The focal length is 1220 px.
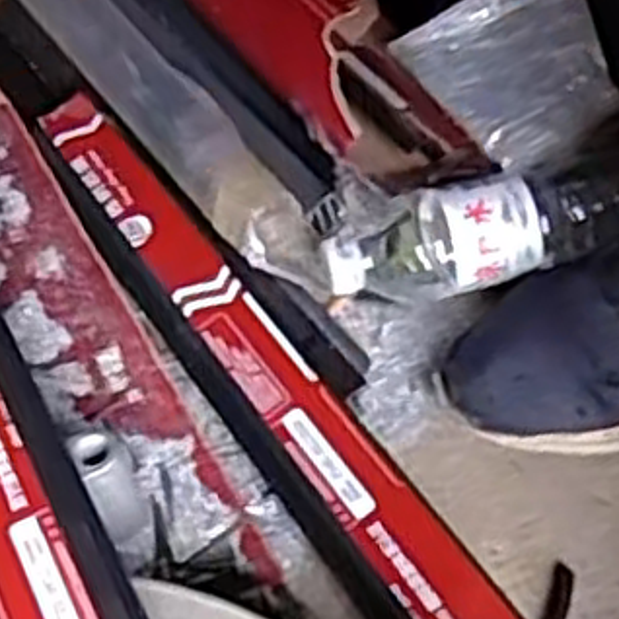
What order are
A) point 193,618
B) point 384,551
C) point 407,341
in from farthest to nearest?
point 407,341 > point 384,551 > point 193,618

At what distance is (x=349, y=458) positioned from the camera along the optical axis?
599mm

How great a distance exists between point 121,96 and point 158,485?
26.3cm

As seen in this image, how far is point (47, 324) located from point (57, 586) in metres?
0.24

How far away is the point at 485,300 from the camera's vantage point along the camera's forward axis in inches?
27.79

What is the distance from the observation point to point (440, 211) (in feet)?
2.33

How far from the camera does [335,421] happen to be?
0.61 metres

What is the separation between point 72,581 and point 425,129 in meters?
0.37

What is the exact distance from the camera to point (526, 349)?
63.7 centimetres

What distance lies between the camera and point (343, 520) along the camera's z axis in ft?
1.92

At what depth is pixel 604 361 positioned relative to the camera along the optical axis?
622 mm

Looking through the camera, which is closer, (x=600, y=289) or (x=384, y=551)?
(x=384, y=551)

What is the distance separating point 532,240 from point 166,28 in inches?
10.43

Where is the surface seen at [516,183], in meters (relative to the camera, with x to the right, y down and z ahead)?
(0.116, -0.071, 0.690)

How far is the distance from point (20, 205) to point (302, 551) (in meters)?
0.28

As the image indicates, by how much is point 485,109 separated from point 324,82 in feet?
0.34

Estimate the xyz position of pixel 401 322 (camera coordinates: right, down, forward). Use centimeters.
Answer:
(5.3, 0.7, 71.5)

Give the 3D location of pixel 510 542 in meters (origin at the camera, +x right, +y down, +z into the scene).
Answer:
(0.100, 0.115, 0.623)

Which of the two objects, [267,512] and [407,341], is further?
[407,341]

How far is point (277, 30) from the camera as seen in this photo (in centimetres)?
73.5

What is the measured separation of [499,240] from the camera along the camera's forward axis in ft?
2.24

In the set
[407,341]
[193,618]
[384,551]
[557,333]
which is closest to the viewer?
[193,618]

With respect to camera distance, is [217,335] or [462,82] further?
[462,82]
